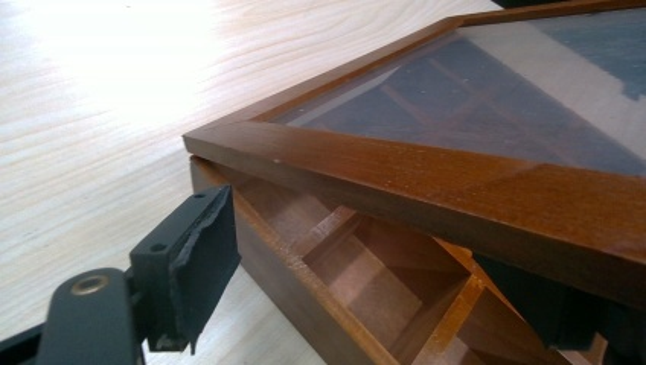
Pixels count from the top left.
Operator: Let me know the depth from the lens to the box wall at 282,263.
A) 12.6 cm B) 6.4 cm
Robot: A)
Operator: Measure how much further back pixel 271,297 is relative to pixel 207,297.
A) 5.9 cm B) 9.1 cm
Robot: B)
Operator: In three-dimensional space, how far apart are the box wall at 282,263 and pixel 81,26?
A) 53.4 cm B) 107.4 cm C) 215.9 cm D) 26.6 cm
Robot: D)
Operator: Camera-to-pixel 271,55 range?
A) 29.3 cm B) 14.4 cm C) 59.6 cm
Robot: A)
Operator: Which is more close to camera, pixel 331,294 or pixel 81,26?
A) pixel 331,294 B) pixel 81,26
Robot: A)
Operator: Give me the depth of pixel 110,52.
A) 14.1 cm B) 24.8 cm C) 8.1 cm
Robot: B)
